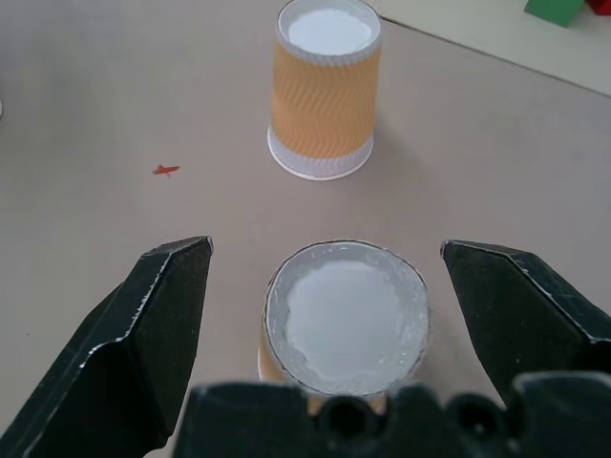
> am i right that the spot at (x=109, y=94) is further from camera than the spot at (x=519, y=22)
[1] Yes [2] No
[2]
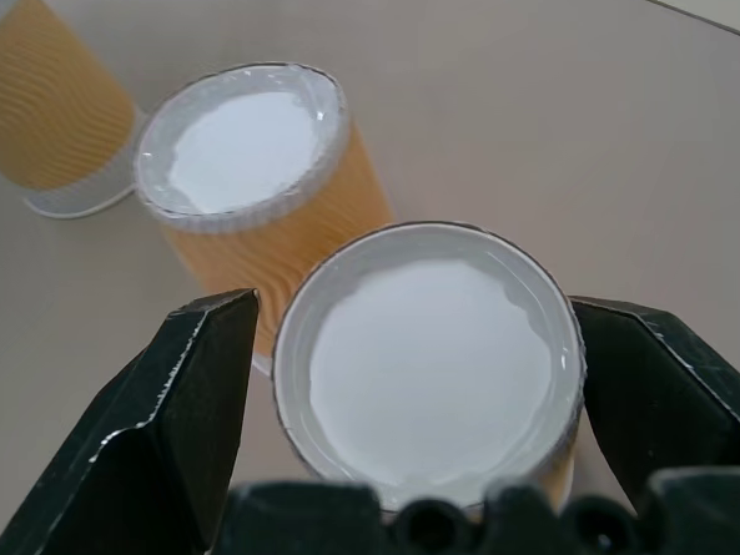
> am i right that the spot at (x=9, y=10) is further from camera than the spot at (x=237, y=250)
[1] No [2] Yes
[2]
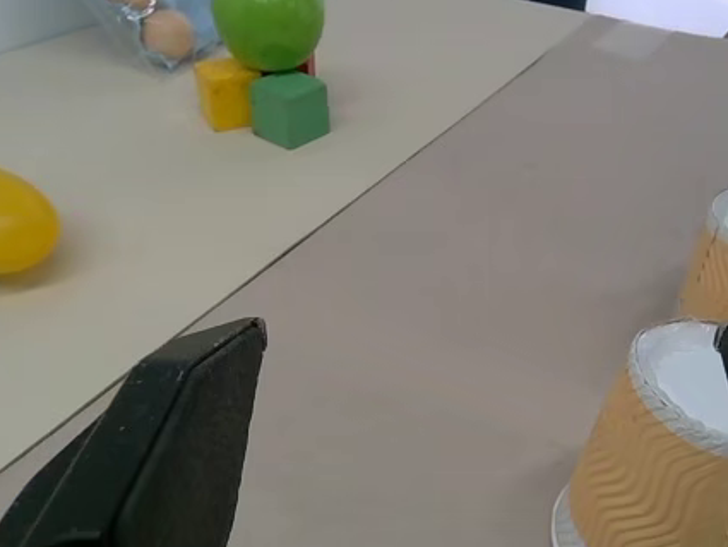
> am i right that the spot at (x=149, y=290) is further from camera than the spot at (x=557, y=424)
[1] Yes [2] No
[1]
